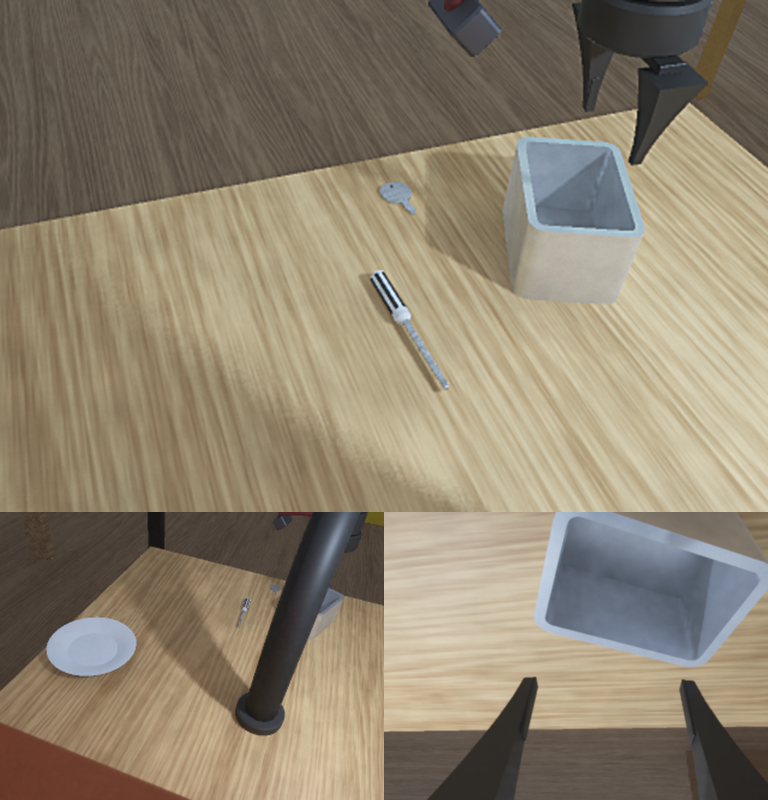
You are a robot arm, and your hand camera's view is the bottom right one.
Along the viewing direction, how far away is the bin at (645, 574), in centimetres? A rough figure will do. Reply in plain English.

The depth of the bin at (645, 574) is 25 centimetres.

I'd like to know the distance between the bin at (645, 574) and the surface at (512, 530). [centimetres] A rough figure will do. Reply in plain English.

The distance separating the bin at (645, 574) and the surface at (512, 530) is roughly 11 centimetres.

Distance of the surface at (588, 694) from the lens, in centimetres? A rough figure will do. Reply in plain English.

In this image, the depth of the surface at (588, 694) is roughly 38 centimetres.

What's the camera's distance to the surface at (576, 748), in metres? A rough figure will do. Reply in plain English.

The surface at (576, 748) appears at a camera distance of 1.94 metres.

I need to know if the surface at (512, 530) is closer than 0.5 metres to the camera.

yes

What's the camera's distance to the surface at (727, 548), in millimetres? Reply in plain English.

Seen from the camera, the surface at (727, 548) lies at a depth of 152 millimetres.

